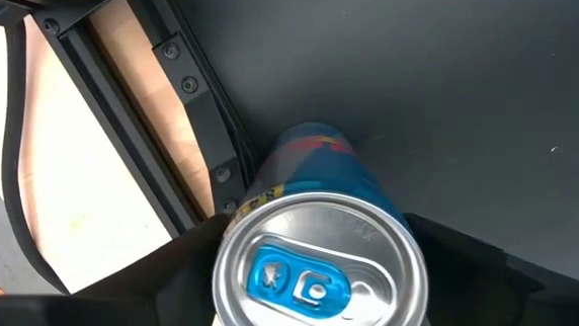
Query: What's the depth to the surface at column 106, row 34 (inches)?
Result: Estimated at 7.9 inches.
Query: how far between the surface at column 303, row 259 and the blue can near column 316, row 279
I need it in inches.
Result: Roughly 0.2 inches in a straight line.
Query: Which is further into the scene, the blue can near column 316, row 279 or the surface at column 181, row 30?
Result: Looks like the surface at column 181, row 30.
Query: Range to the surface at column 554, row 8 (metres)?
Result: The depth is 0.175 metres.
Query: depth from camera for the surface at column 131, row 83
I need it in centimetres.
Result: It's about 20.7 centimetres away.
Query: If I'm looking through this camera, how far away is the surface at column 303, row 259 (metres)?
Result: 0.079 metres, roughly.
